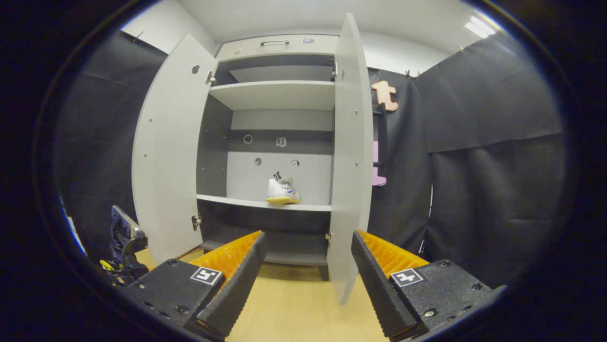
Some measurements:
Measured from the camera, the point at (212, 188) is 64.0 centimeters away.
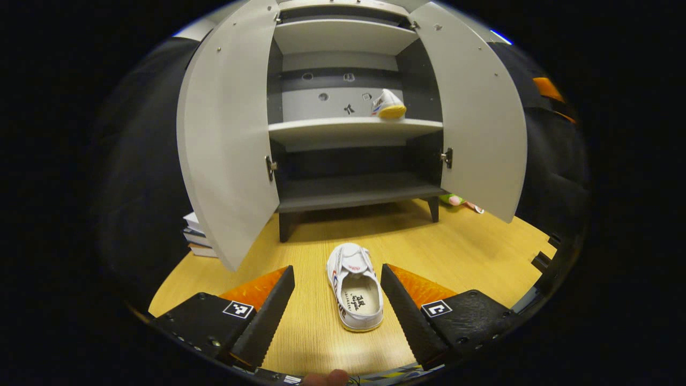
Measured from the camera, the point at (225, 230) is 17.4 centimeters away.
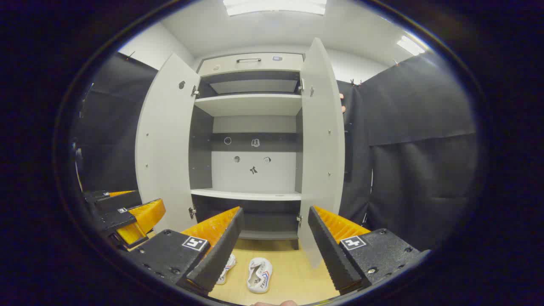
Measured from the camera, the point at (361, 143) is 101.4 centimeters away.
